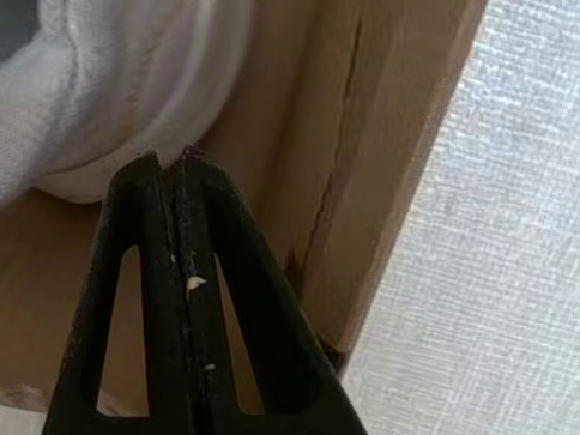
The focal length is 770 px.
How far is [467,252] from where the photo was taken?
0.276 meters

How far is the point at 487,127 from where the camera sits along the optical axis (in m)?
0.259

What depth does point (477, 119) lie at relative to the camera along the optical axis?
0.846ft

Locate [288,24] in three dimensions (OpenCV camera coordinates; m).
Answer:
(-0.001, -0.056, 0.229)

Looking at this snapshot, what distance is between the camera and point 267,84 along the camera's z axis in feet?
0.761

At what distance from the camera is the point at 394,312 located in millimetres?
281

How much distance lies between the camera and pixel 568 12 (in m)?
0.248

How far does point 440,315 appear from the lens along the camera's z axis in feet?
0.932

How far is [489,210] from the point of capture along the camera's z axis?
271 millimetres

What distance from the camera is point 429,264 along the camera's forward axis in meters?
0.276
